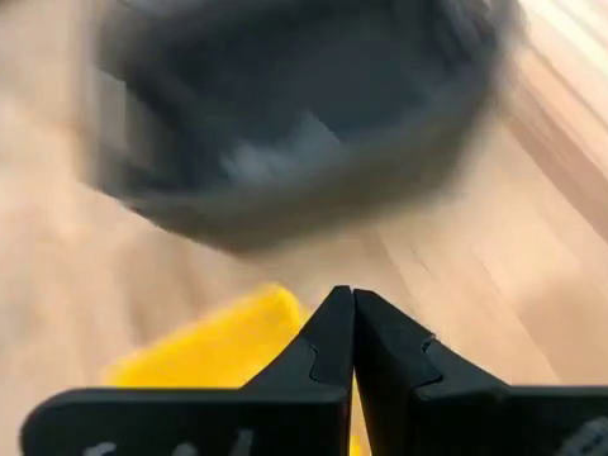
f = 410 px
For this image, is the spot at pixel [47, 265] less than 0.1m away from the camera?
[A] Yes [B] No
B
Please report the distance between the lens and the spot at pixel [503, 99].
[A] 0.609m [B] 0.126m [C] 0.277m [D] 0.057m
C
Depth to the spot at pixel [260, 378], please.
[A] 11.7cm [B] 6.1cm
B
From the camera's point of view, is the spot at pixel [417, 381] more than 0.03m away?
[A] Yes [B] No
A
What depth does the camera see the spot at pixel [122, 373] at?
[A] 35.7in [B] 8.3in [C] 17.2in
B
